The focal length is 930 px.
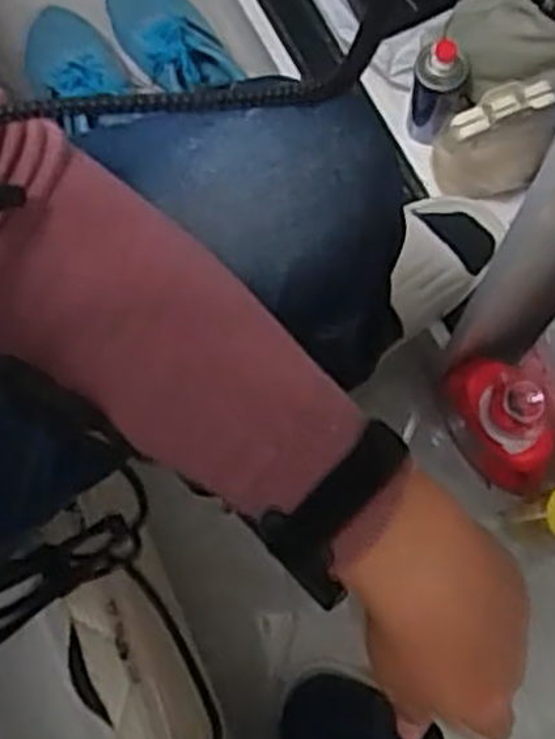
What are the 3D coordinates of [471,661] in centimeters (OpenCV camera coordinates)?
(9.2, 13.6, 44.0)

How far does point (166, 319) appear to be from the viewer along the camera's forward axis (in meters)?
0.396

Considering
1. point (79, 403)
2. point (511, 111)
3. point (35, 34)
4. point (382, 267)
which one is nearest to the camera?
point (79, 403)

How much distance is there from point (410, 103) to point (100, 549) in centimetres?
65.3

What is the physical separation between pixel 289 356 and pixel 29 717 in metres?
0.301

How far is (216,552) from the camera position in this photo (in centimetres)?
105.0

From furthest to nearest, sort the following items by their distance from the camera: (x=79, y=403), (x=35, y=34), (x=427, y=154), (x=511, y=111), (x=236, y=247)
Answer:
1. (x=35, y=34)
2. (x=427, y=154)
3. (x=511, y=111)
4. (x=236, y=247)
5. (x=79, y=403)

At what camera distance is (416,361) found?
100.5 centimetres

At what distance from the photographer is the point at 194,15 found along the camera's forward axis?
1.115 meters

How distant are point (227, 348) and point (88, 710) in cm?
28.7

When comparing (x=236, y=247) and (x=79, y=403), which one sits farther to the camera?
(x=236, y=247)

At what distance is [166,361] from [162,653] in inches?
12.27

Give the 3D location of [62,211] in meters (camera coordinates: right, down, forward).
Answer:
(-0.090, -0.067, 0.397)

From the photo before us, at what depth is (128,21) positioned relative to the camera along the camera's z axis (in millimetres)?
1182

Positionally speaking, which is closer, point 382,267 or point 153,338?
point 153,338

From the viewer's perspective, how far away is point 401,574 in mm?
410

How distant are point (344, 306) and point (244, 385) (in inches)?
5.51

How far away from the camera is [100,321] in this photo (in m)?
0.386

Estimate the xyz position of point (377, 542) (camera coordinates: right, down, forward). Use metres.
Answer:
(0.044, 0.074, 0.405)

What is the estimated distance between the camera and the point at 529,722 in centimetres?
99.9

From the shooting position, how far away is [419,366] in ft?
3.313

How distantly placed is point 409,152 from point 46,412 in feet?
2.323

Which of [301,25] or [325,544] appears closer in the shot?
[325,544]
